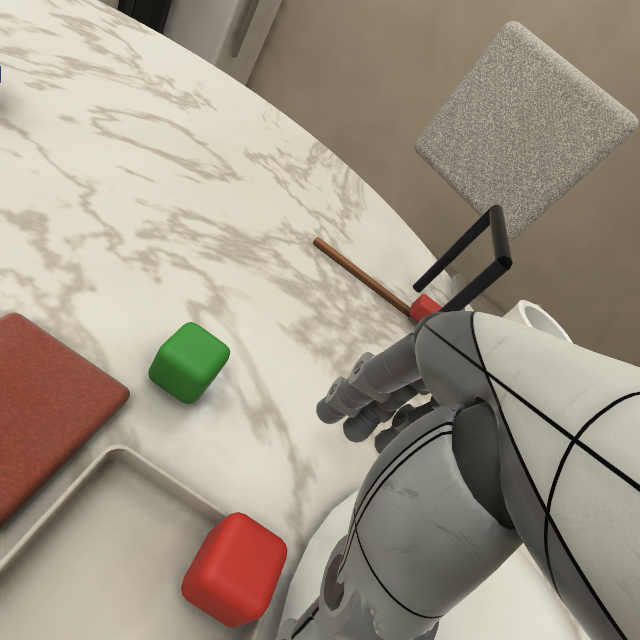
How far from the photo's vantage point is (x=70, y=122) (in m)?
0.411

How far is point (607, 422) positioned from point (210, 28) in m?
2.504

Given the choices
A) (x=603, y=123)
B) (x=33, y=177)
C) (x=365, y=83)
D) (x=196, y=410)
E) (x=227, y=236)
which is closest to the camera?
(x=196, y=410)

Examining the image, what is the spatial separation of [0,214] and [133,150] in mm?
177

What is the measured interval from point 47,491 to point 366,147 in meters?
2.710

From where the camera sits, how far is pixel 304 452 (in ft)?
1.030

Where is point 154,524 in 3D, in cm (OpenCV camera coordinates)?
(-9.3, 11.4, 22.7)

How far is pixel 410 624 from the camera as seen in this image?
0.288ft

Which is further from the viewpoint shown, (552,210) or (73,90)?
(552,210)

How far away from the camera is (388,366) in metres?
0.158

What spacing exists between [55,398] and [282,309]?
0.216 metres

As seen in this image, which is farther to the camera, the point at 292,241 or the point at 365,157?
the point at 365,157

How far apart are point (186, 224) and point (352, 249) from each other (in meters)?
0.240

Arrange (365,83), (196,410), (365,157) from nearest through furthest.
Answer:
(196,410) < (365,83) < (365,157)

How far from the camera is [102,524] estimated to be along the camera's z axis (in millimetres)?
214

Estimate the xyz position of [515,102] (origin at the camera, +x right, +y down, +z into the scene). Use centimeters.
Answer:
(54.6, -60.8, 113.4)

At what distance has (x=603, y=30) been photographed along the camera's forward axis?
1.986 meters

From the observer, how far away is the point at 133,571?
8.22 inches

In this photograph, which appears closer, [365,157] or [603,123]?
[603,123]

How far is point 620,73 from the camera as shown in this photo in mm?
2050

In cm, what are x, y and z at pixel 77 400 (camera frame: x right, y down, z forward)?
(-14.2, 4.7, 23.7)

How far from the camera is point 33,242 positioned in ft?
0.989

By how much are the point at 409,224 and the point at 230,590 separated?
2.786 meters
